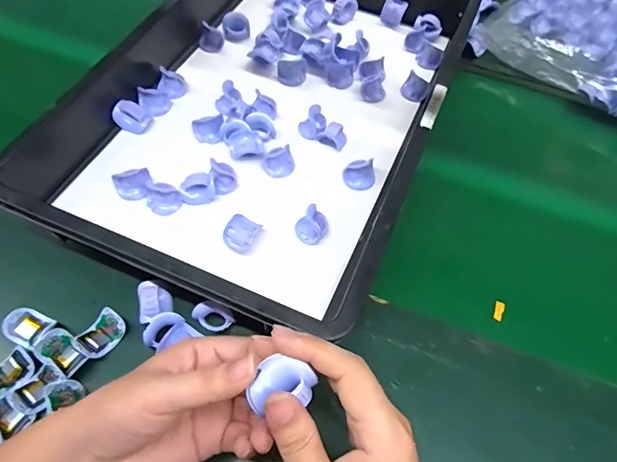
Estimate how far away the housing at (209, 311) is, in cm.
41.5
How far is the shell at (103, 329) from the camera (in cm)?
40.7
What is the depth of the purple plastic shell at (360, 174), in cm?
51.3
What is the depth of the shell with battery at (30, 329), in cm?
40.4
